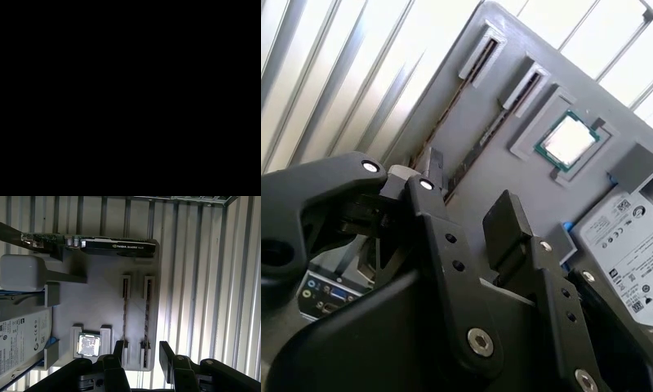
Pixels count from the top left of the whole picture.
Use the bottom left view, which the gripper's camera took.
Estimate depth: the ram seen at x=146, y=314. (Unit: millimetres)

Looks like 264 millimetres.

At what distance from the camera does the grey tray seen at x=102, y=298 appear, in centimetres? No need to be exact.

Roughly 26 centimetres.

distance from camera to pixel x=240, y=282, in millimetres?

Approximately 266 millimetres.

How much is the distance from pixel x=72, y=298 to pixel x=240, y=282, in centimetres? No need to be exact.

Around 28 centimetres.

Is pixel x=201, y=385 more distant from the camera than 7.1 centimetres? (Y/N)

Y

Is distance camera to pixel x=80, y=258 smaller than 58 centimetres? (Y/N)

Y

